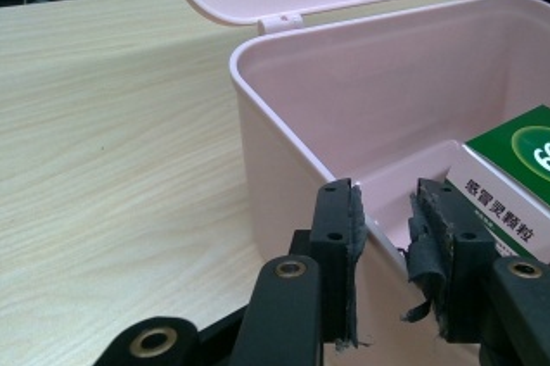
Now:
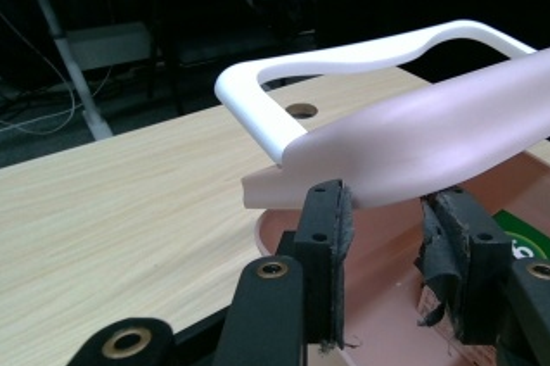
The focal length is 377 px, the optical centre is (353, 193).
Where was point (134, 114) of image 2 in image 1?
hidden
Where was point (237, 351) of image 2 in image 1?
on the gripper
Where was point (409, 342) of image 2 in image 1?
hidden
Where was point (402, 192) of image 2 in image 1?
moved
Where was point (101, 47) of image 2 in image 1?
out of view
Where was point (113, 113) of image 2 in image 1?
hidden
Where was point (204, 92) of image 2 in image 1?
hidden
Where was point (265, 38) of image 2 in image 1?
out of view
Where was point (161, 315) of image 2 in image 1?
[108, 204]
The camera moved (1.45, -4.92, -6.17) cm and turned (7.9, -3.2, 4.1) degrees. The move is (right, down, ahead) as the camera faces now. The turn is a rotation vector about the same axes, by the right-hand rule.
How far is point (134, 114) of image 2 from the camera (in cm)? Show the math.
Same point in image 1: hidden, so can't triangulate
Estimated depth ≈ 163.9 cm
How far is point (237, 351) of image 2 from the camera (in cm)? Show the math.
Same point in image 1: it moves with the camera, so can't triangulate
Estimated depth ≈ 5.2 cm
